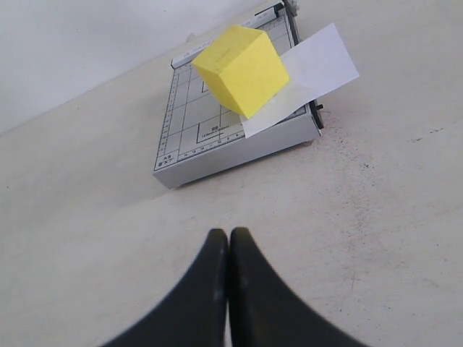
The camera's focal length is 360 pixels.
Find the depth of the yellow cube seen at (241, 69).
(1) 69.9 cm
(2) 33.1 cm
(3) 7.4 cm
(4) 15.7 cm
(2) 33.1 cm

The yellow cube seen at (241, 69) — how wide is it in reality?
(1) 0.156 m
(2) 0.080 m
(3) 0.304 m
(2) 0.080 m

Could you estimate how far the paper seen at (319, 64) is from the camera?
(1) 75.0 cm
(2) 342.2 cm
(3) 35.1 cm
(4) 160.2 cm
(3) 35.1 cm

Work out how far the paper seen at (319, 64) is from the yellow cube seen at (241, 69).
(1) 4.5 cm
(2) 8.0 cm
(2) 8.0 cm

